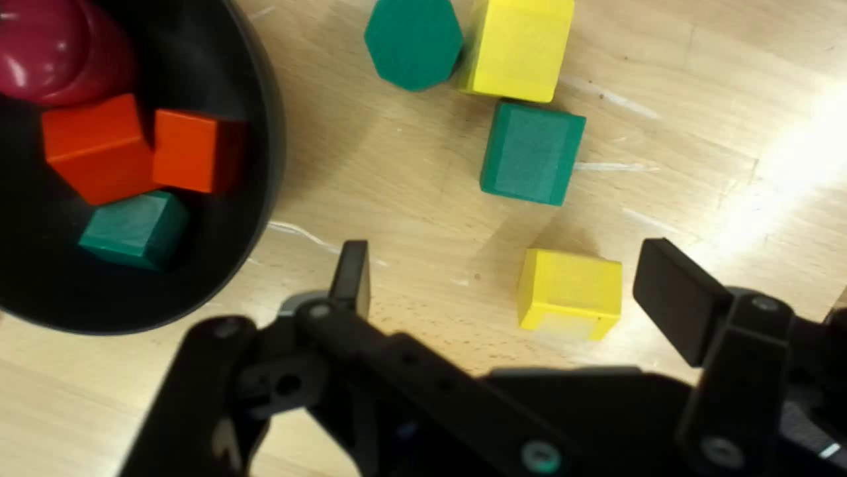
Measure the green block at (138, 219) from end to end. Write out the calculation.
Actual size ≈ 3.7 cm
Endpoints: (117, 263), (152, 192)
Size in the image = √((152 − 117)² + (263 − 192)²) = 79 px
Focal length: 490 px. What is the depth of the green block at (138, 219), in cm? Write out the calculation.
Depth = focal length × actual size / size in the image = 490 × 3.7 / 79 = 22.9 cm
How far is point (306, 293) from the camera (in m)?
0.267
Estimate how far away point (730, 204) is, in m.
0.238
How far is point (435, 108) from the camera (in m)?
0.237
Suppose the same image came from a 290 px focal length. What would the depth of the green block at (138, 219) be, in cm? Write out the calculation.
Depth = focal length × actual size / size in the image = 290 × 3.7 / 79 = 13.6 cm
